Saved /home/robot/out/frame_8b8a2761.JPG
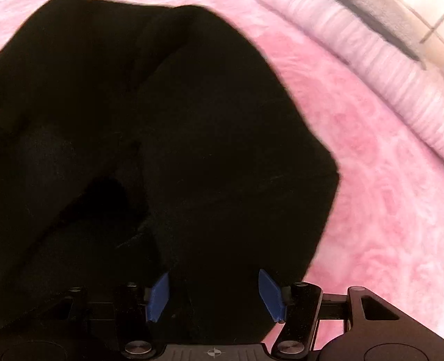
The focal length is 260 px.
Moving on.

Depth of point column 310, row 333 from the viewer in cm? about 6.1cm
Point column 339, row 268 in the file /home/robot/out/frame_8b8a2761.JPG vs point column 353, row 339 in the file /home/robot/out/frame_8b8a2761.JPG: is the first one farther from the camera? yes
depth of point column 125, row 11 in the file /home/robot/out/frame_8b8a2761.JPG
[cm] about 26.0cm
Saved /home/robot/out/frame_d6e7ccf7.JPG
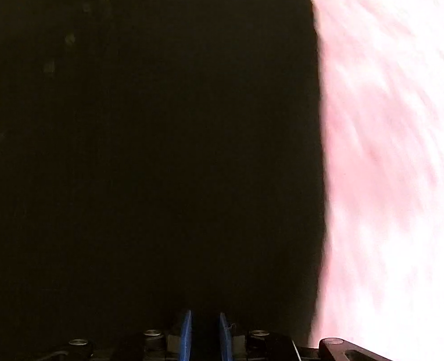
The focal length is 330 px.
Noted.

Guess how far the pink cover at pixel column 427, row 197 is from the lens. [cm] about 21.3cm
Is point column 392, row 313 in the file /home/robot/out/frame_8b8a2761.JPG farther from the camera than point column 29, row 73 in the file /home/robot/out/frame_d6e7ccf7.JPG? no
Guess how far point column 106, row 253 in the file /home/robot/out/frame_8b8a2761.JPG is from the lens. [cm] about 17.2cm
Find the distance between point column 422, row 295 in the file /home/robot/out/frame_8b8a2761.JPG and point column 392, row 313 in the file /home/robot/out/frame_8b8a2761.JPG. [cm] about 30.7cm
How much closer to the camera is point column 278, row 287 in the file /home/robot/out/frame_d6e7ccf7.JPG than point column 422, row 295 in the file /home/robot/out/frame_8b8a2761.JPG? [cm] 9.2cm
